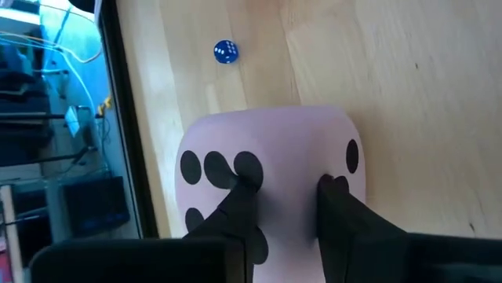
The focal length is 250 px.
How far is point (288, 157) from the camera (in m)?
0.093
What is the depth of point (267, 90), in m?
0.178
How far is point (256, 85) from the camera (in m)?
0.183
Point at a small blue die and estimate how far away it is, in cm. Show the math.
Position in the image: (225, 47)
Opposite edges: (226, 40), (226, 63)
Span in pixels = 63 - 40 = 23 px
Actual span ≈ 1.7 cm
Depth = focal length × actual span / span in pixels = 250 × 1.7 / 23 = 18.5 cm
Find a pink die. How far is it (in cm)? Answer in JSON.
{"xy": [295, 141], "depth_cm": 9.6}
